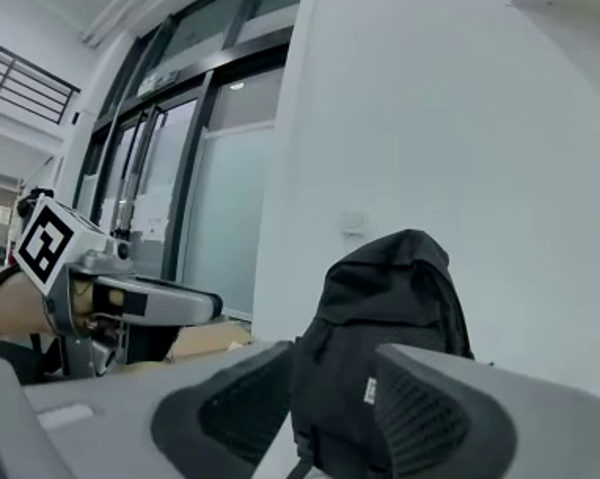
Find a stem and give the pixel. no stem in this image
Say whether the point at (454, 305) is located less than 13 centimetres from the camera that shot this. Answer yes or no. no
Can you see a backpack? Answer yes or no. yes
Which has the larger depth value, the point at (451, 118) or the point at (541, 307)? the point at (451, 118)
